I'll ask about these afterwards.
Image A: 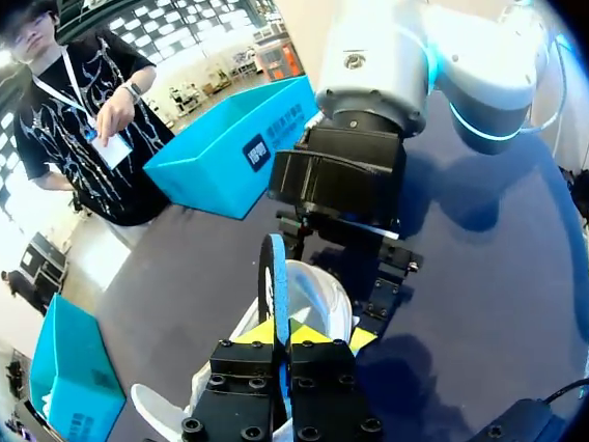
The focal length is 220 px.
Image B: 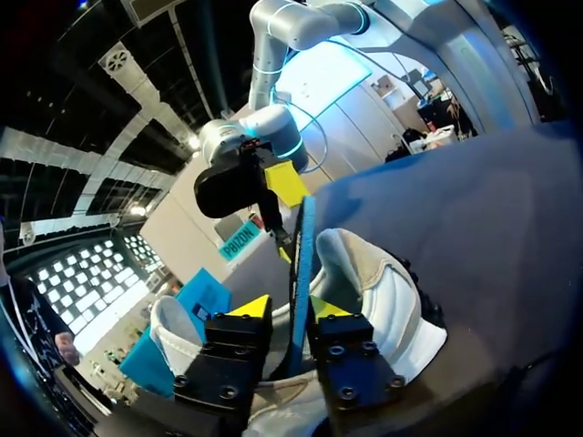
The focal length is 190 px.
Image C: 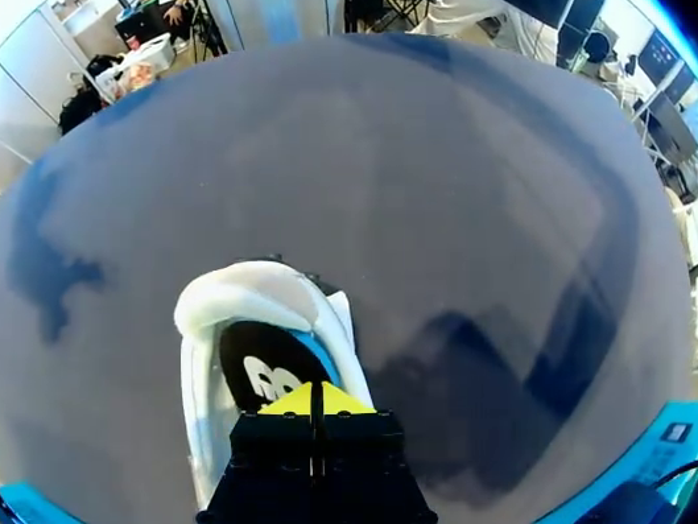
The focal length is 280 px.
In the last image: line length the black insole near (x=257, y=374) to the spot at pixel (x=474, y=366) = 6 inches
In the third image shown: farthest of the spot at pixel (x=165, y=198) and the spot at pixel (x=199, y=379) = the spot at pixel (x=165, y=198)
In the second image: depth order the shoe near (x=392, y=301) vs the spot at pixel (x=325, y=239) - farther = the spot at pixel (x=325, y=239)
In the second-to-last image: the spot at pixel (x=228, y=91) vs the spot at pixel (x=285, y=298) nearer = the spot at pixel (x=285, y=298)
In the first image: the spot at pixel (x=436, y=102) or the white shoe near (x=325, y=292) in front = the white shoe near (x=325, y=292)
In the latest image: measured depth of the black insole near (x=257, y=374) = 4 inches
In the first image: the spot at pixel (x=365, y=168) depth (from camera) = 4 inches
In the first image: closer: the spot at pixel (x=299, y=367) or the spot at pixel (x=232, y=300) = the spot at pixel (x=299, y=367)
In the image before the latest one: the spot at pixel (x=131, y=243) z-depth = 235 inches
